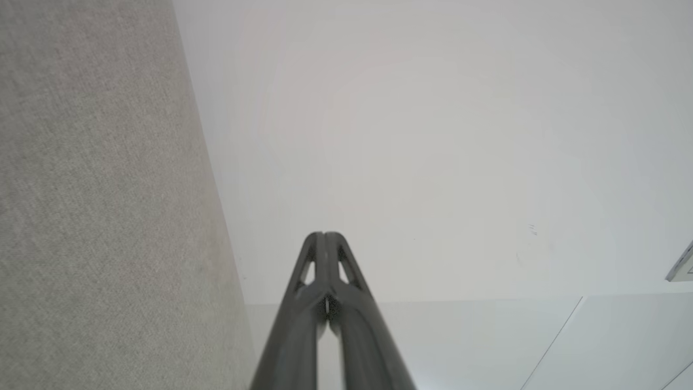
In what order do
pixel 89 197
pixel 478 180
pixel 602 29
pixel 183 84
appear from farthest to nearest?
pixel 478 180, pixel 602 29, pixel 183 84, pixel 89 197

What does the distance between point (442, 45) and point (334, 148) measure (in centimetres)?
23.5

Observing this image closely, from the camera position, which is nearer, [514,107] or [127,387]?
[127,387]

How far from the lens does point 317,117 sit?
540 mm

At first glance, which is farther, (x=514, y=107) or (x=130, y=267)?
(x=514, y=107)

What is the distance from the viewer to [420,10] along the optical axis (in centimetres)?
46.3

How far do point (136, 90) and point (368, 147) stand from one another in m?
0.40

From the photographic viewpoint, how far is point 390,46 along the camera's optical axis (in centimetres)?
48.7

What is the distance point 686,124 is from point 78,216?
807 mm

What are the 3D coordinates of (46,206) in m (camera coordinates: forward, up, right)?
(0.145, -0.006, -0.148)

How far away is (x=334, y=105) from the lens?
1.742 feet

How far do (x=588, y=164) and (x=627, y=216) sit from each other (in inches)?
6.35

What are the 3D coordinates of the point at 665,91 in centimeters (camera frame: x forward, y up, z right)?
(50.6, 16.4, 50.3)

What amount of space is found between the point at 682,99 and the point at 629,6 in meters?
0.19

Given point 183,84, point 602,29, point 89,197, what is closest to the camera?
point 89,197

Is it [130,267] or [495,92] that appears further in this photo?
[495,92]

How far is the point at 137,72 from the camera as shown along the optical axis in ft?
0.72

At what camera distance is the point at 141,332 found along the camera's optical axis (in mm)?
209

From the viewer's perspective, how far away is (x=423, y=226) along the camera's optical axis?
26.16 inches

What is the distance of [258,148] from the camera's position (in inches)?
22.19

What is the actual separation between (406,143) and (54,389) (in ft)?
1.73

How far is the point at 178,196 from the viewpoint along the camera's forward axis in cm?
26.8

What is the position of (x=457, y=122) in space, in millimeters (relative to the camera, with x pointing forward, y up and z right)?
(546, 121, 187)
